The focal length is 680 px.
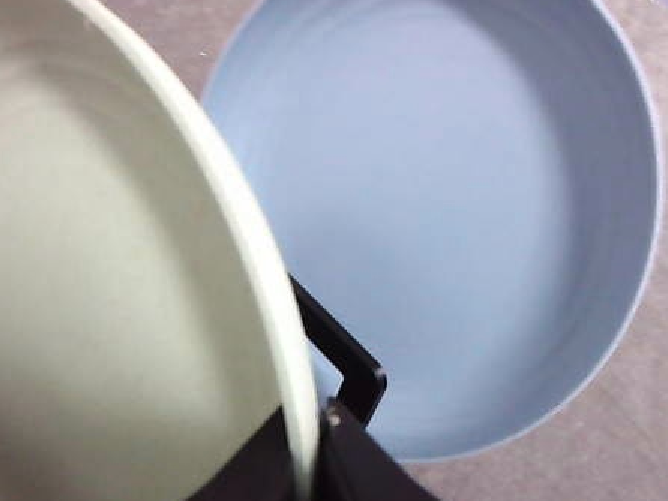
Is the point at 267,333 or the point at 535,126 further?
the point at 535,126

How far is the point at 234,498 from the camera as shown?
0.09 meters

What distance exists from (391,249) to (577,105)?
0.09m

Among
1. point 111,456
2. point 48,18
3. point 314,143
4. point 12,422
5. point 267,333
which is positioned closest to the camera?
point 267,333

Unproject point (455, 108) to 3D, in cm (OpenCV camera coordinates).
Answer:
(4.9, -5.7, 28.0)

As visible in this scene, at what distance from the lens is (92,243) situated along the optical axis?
0.16m

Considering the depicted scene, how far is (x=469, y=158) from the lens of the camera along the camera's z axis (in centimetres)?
27.7

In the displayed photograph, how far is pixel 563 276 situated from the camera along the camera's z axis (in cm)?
25.1

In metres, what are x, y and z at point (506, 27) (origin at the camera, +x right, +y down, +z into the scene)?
(0.064, -0.083, 0.262)

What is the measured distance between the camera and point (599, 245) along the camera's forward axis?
24.0 cm

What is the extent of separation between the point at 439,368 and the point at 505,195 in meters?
0.07

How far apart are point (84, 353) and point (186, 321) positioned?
0.118 feet

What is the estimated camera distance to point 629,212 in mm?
228

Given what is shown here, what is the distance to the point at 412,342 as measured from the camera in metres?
0.29

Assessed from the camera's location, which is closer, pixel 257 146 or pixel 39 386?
pixel 39 386

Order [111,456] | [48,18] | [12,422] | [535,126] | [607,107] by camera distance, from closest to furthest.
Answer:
[48,18] → [111,456] → [12,422] → [607,107] → [535,126]

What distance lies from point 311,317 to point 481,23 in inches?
5.17

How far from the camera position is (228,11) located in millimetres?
579

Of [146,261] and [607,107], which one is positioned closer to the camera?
[146,261]

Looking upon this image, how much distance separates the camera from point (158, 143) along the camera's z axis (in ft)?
0.46

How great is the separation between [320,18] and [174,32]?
0.28m

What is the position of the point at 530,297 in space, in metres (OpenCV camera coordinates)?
(0.074, 0.018, 0.260)
